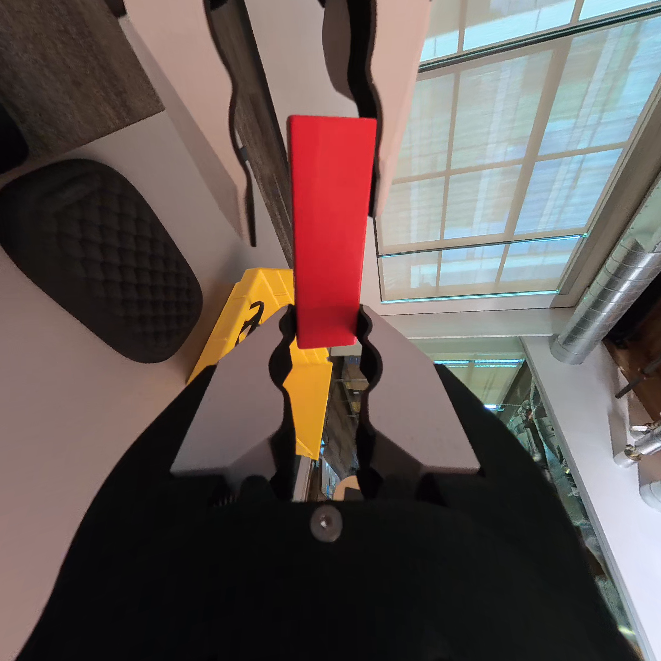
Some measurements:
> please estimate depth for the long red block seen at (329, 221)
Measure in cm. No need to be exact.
10 cm, roughly.
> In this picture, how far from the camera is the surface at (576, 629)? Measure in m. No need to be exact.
It's 0.04 m away.
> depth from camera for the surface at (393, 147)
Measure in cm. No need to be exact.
I'd estimate 10 cm.
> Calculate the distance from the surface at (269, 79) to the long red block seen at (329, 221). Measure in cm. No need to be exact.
Estimated: 278 cm.
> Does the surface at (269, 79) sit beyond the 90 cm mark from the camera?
yes
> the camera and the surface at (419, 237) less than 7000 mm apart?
yes
